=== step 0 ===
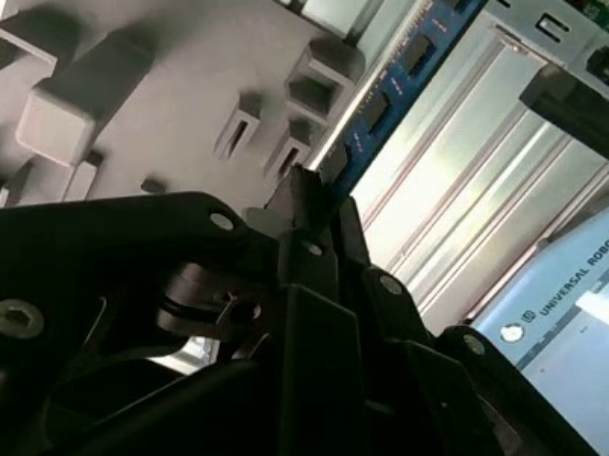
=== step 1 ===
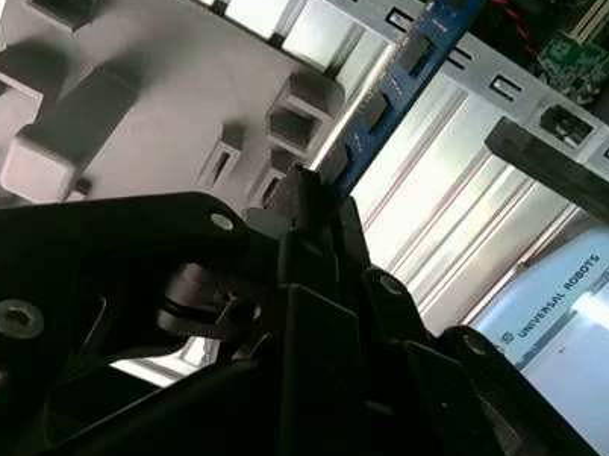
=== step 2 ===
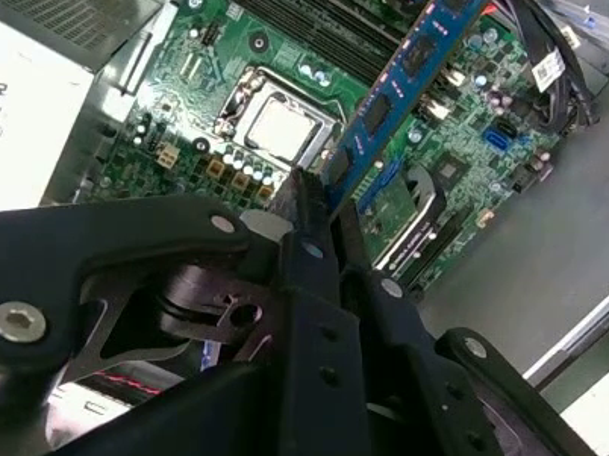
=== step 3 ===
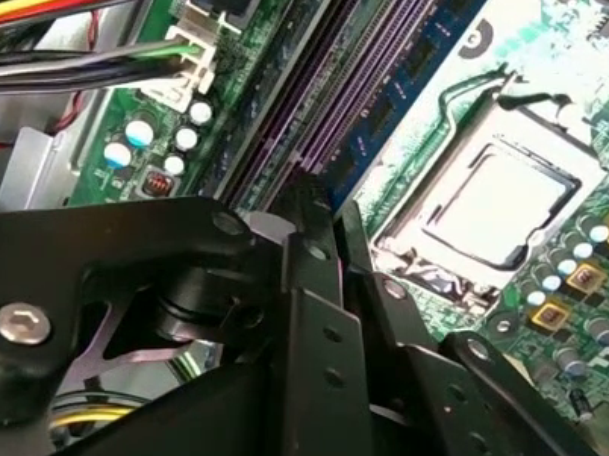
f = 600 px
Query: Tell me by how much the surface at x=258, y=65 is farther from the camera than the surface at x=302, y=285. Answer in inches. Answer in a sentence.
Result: I'd say 1.9 in.
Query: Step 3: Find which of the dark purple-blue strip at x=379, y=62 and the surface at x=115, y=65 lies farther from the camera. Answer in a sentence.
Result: The dark purple-blue strip at x=379, y=62 is further.
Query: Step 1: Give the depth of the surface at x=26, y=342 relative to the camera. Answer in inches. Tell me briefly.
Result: About 2.8 in.
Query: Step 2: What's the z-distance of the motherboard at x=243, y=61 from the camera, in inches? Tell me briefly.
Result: Roughly 14.2 in.
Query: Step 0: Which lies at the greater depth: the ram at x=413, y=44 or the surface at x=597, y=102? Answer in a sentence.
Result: The surface at x=597, y=102 is the farther one.
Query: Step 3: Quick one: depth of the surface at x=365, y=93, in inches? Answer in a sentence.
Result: It's about 6.7 in away.
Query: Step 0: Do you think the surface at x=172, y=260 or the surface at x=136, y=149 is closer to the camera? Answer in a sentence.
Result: It's the surface at x=172, y=260.
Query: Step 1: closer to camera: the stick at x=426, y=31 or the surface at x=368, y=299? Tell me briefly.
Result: The surface at x=368, y=299, by the look of it.
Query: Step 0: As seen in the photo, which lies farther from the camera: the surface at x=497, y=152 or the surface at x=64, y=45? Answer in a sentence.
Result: That would be the surface at x=497, y=152.
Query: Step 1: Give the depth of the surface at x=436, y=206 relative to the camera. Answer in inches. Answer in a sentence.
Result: It's roughly 16.9 in from the lens.
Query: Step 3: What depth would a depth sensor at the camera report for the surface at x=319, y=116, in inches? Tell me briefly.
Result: Around 6.8 in.
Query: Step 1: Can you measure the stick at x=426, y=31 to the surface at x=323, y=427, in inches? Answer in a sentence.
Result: The distance is about 4.2 in.
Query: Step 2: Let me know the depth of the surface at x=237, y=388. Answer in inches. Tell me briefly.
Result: Depth: 3.3 in.
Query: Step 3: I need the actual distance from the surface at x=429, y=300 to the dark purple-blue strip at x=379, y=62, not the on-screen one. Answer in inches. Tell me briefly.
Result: Roughly 3.4 in in a straight line.
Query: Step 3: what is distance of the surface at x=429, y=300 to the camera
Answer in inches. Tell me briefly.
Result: 8.3 in or so.
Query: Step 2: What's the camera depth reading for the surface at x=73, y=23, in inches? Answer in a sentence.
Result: The camera is 9.9 in from the surface at x=73, y=23.
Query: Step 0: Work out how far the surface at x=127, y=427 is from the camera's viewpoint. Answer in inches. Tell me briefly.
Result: Depth: 2.7 in.
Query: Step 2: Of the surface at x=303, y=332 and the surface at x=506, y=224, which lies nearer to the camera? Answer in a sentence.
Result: That would be the surface at x=303, y=332.
